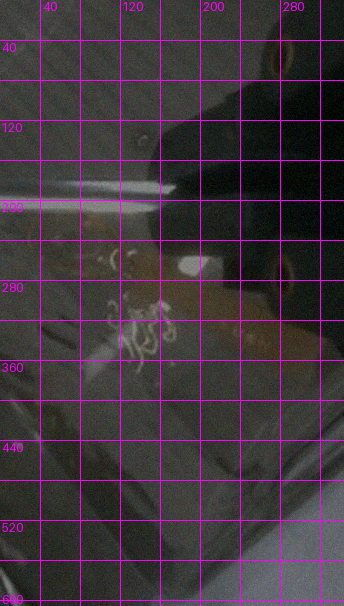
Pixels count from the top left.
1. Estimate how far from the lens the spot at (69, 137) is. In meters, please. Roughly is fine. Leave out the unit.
0.24
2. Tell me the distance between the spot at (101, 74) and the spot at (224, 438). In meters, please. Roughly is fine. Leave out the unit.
0.16
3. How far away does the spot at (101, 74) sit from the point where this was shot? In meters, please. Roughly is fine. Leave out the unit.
0.23
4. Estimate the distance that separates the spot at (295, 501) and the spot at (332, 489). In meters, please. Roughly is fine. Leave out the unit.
0.08
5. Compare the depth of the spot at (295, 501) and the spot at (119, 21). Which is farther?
spot at (119, 21)
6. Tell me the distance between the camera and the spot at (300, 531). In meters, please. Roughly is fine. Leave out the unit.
0.22
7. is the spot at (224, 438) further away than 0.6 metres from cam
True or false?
False.
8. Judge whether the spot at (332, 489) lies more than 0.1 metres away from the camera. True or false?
True.
